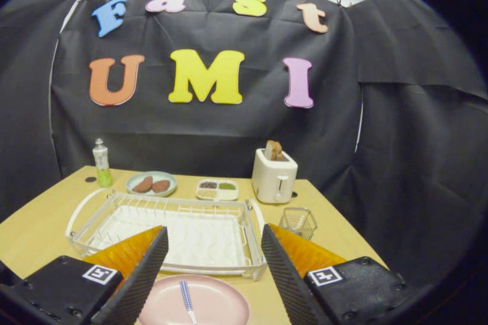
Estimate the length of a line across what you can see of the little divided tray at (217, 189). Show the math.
Real span ≈ 15.8 cm
Edge pixels: (195, 189), (238, 191)
Span in the image = √((238 - 195)² + (191 - 189)²) = 43 px
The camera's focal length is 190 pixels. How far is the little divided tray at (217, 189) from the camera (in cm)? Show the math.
Distance = focal length · real span / span in the image = 190 · 15.8 / 43 = 69.8 cm
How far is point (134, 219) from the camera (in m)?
0.48
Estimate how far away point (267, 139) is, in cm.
90.0
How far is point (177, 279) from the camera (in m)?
0.28
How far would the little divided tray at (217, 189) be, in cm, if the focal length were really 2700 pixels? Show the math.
Distance = focal length · real span / span in the image = 2700 · 15.8 / 43 = 992.1 cm
